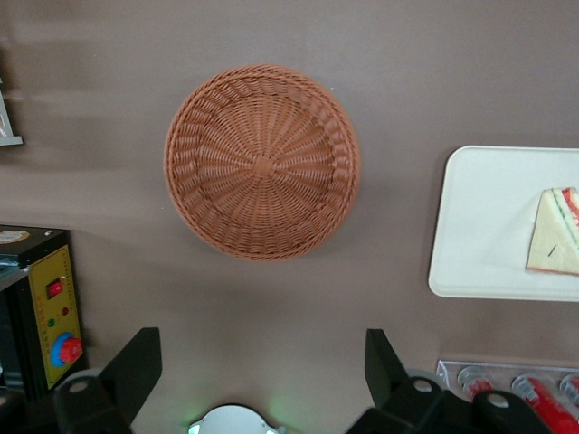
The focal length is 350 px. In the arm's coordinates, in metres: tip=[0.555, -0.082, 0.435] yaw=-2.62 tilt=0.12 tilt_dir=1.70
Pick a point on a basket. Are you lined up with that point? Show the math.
Basket: pixel (262, 154)
Going straight down, the gripper lands at: (294, 183)
Offset right in the image ≈ -0.050 m
Offset up in the image ≈ 0.048 m
Image right, in the arm's axes = (cos(yaw), sin(yaw)) = (cos(-2.62), sin(-2.62)) = (-0.867, -0.498)
Image up, in the arm's axes = (-sin(yaw), cos(yaw)) = (0.498, -0.867)
Move = offset right × image right + offset up × image up = -0.050 × (-0.867, -0.498) + 0.048 × (0.498, -0.867) = (0.067, -0.017) m
Target = tip + move = (0.555, -0.082) + (0.067, -0.017) = (0.622, -0.099) m
Distance to move = √(0.067² + (-0.017)²) = 0.069 m
Lined up (within 0.02 m)? 0.069 ≥ 0.02, so no
